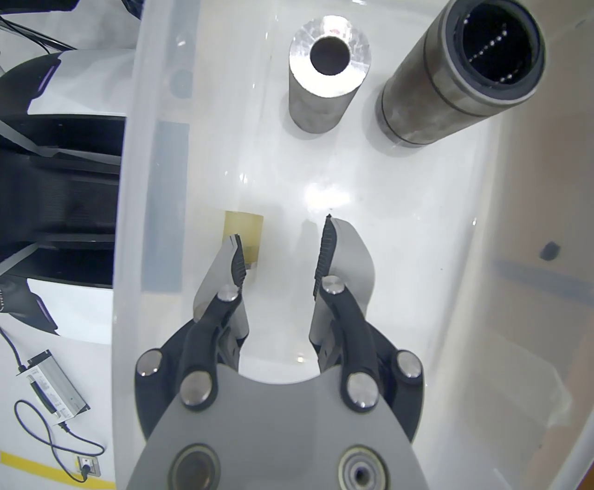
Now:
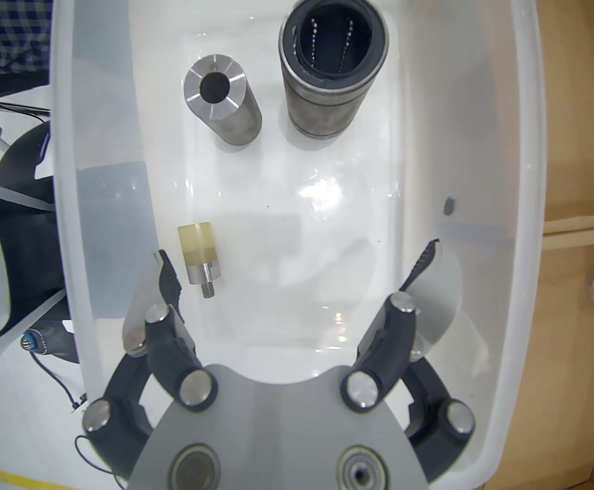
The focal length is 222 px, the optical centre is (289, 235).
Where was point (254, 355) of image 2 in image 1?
[275, 370]
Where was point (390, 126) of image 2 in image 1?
[476, 151]
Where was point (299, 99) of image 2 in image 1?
[432, 97]
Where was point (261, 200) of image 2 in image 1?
[323, 199]
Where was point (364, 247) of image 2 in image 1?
[423, 273]
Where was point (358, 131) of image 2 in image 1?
[444, 147]
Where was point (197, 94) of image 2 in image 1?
[306, 59]
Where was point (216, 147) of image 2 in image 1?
[281, 128]
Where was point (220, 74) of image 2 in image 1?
[341, 42]
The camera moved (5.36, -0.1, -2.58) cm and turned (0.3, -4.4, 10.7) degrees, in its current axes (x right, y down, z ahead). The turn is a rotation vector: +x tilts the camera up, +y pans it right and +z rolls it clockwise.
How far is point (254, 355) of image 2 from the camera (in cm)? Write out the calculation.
Match in image 1: (275, 370)
Lens distortion: small
With the camera's turn undone = (275, 370) rotated by (-0.3, 4.4, -10.7) degrees = (318, 371)
Parallax in x = 318 - 254 = 64 px
Pixels from centre = 318 - 289 = 29 px
Depth = (focal length * move right - pixels from centre * move ahead) / parallax = (222 * 5.36 - 29 * (-2.58)) / 64 = (1189.92 - (-74.82)) / 64 = 1264.74 / 64 = 19.8 cm
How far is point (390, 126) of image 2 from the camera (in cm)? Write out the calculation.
Match in image 1: (476, 151)
Lens distortion: too large to triangulate
Depth ≈ 16.2 cm
